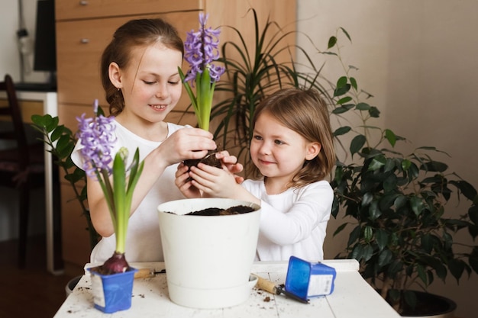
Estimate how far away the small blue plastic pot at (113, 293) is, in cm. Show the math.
Endpoints: (89, 271), (136, 271)
Real span ~ 6.9 cm
Span in the image = 136 - 89 = 47 px
Focal length ~ 590 px
Depth = focal length * real span / span in the image = 590 * 6.9 / 47 = 86.6 cm
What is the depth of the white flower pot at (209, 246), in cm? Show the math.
Endpoints: (209, 198), (209, 308)
Real span ~ 16.8 cm
Span in the image = 308 - 198 = 110 px
Depth = focal length * real span / span in the image = 590 * 16.8 / 110 = 90.1 cm
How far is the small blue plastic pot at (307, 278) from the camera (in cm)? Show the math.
Endpoints: (286, 276), (334, 286)
Real span ~ 8.0 cm
Span in the image = sqrt((334 - 286)**2 + (286 - 276)**2) = 49 px
Depth = focal length * real span / span in the image = 590 * 8.0 / 49 = 96.3 cm
